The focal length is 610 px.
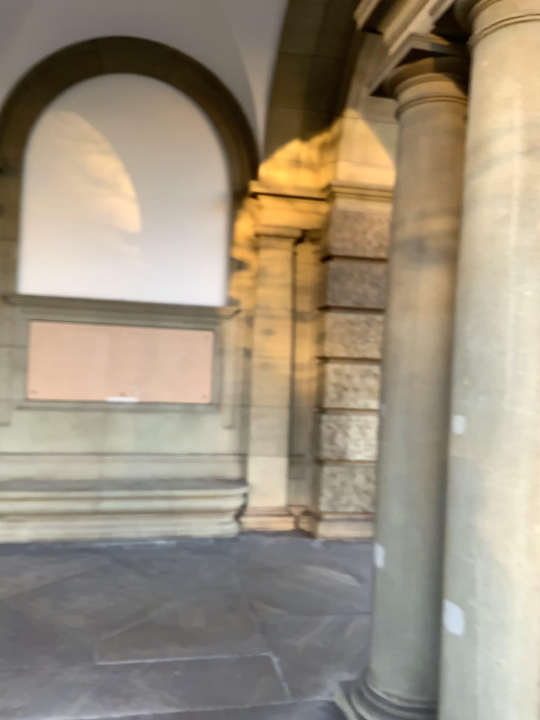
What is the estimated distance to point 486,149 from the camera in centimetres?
213

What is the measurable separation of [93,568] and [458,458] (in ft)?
11.7

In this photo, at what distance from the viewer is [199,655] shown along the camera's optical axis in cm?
342

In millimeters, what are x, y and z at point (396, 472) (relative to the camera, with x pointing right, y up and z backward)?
(574, -542, -2730)

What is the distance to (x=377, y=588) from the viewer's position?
2.76m

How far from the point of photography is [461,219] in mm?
2189

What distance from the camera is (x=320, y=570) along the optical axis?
493cm

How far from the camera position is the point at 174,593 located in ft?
14.1

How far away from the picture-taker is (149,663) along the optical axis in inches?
130

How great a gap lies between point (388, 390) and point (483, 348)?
0.75 metres

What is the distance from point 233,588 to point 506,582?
2817 millimetres

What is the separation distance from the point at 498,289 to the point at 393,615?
1.55 meters

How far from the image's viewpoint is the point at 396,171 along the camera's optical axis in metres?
2.89

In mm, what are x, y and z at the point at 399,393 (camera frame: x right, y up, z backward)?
(590, -188, -2742)

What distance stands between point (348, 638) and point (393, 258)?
92.2 inches

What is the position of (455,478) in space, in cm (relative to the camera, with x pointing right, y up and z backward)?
(66, -44, -213)

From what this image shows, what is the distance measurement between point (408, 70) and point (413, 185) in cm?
55

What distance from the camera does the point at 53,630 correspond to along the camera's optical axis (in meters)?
3.67
